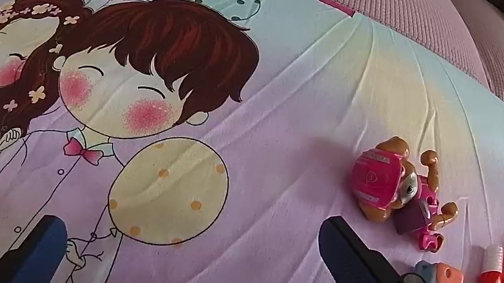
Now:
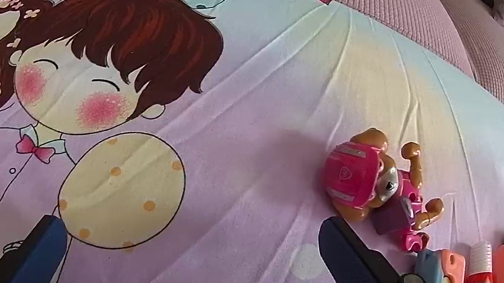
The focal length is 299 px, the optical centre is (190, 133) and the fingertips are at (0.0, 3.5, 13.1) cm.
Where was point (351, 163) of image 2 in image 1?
[376, 168]
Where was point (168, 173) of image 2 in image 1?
[213, 175]
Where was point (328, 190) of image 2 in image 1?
[356, 192]
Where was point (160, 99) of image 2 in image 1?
[203, 107]
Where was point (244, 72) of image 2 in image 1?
[279, 82]
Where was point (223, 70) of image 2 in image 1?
[260, 80]
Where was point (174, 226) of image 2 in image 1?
[219, 224]
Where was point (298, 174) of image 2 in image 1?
[328, 178]
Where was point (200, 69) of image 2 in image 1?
[239, 79]
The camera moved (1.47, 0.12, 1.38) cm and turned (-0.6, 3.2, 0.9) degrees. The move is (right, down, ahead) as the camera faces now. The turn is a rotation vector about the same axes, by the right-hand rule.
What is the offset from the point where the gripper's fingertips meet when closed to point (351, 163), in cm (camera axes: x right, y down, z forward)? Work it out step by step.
In image 1: (376, 168)
Lens distortion: too large to triangulate
Depth: about 12.4 cm
Right of the camera: about 7.4 cm
Down from the camera: about 1.4 cm
From the fingertips = (right, down, depth) - fingertips = (7.4, 1.4, 12.4) - (0.0, 3.5, 13.1) = (7.4, -2.1, -0.7) cm
Between the fingers? no
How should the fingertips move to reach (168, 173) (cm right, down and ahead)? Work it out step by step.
In image 1: (213, 175)
Lens distortion: small
With the camera's turn undone = (213, 175) rotated by (0.6, -3.2, -0.9) degrees = (197, 171)
Disparity in x = 197 - 168 = 29 px
Pixels from centre = 197 - 190 = 7 px
Depth = (focal length * move right - pixels from centre * move ahead) / disparity = (299 * 1.47 - 7 * 1.38) / 29 = (439.53 - 9.66) / 29 = 429.87 / 29 = 14.8 cm
Right of the camera = (x - centre x) * depth / focal length = (168 - 190) * 14.8 / 299 = -1.1 cm
Down from the camera = (y - centre y) * depth / focal length = (173 - 133) * 14.8 / 299 = 2.0 cm
From the fingertips = (right, down, depth) - fingertips = (-1.1, 2.0, 14.8) - (0.0, 3.5, 13.1) = (-1.1, -1.5, 1.7) cm
Between the fingers? no
